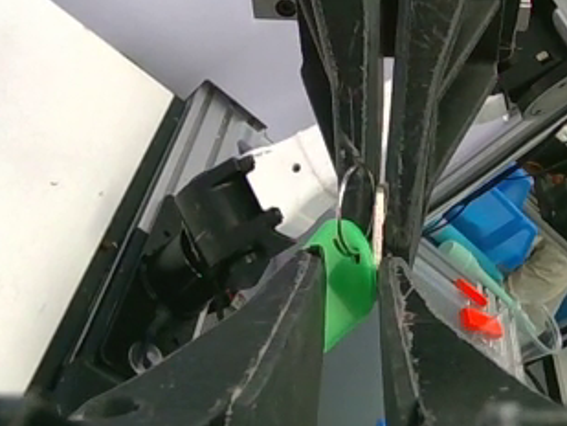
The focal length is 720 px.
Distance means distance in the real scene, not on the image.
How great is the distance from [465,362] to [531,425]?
56 millimetres

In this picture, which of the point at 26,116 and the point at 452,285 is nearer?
the point at 26,116

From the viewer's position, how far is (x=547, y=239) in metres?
1.45

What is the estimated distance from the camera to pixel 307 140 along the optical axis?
1.751 ft

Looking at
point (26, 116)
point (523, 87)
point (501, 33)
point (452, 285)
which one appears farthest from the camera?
point (452, 285)

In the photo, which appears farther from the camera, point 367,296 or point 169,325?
point 169,325

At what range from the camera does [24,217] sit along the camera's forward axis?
0.59 meters

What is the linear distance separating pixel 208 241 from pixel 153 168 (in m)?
0.20

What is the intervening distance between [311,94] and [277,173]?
13.40 inches

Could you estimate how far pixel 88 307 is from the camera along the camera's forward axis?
0.59 m

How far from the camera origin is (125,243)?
645 mm

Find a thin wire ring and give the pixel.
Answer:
(356,199)

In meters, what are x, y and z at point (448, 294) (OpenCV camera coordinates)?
(0.228, 0.112, 0.979)

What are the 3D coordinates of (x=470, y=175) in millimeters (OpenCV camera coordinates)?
(223, -45, 838)

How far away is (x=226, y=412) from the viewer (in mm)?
72

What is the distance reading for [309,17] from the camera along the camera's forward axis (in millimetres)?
175

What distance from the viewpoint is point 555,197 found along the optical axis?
4.801 ft

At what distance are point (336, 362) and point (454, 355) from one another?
66.7cm
